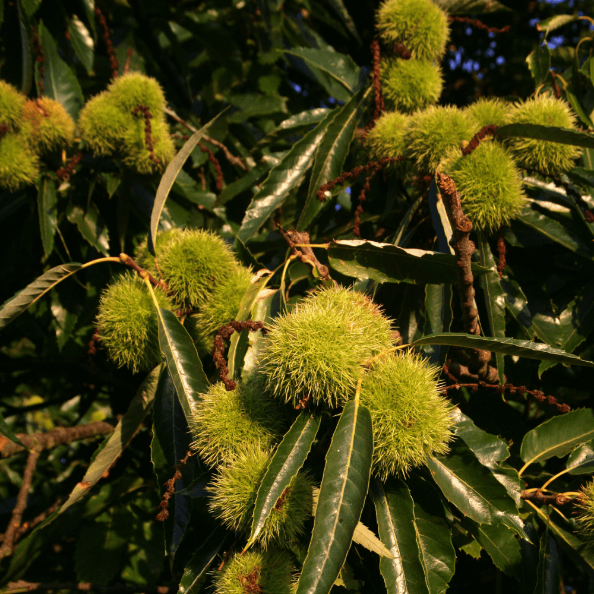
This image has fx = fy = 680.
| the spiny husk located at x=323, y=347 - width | 7.4 cm |
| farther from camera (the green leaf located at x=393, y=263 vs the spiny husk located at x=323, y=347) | The green leaf |
